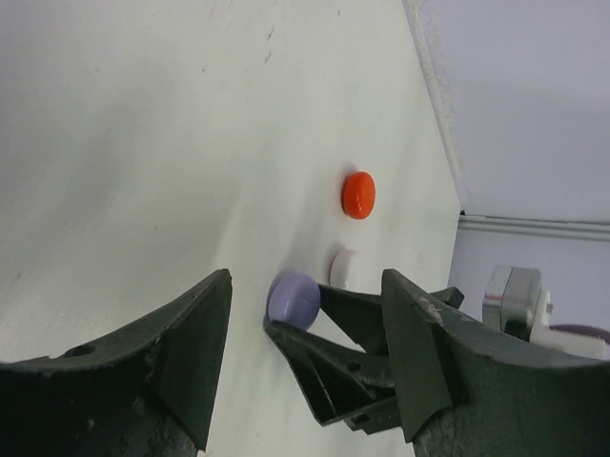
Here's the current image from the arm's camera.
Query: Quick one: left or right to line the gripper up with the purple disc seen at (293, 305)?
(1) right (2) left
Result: 2
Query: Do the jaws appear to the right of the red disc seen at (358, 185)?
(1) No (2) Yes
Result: 1
